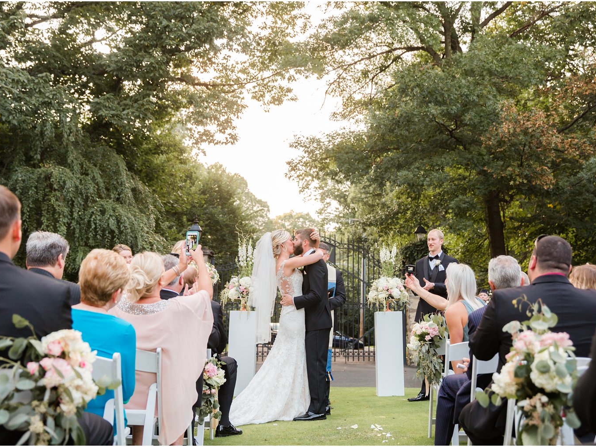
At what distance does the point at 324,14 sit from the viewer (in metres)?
17.4

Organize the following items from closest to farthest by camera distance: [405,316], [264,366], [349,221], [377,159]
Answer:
1. [264,366]
2. [405,316]
3. [377,159]
4. [349,221]

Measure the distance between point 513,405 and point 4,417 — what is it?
2.52 metres

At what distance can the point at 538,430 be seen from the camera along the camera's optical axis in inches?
99.1

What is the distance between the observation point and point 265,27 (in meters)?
18.3

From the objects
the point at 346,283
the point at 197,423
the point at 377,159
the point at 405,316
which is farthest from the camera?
the point at 346,283

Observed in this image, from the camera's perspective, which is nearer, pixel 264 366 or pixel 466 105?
pixel 264 366

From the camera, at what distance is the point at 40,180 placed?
1396 centimetres

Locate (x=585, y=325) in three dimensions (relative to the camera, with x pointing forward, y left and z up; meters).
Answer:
(3.17, -1.61, -0.57)

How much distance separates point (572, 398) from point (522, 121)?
41.0 ft

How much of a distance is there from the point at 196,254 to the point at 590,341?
2.86 metres

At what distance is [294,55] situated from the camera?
17192 millimetres

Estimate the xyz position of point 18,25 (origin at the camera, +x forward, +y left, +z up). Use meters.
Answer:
(13.56, 6.57, 4.66)

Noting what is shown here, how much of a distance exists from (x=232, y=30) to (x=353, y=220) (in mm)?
17247

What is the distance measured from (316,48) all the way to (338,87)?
1.76m

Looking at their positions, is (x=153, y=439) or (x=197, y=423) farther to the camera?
(x=197, y=423)

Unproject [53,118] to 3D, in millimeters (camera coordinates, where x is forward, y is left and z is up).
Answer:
(13448, 5719, 2460)

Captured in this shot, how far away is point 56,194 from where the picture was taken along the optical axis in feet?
45.3

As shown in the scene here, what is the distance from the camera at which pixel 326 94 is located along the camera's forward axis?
18.9 metres

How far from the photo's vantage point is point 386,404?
26.2 ft

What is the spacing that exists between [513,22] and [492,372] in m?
17.3

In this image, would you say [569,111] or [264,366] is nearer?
[264,366]

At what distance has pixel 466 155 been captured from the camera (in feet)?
49.5
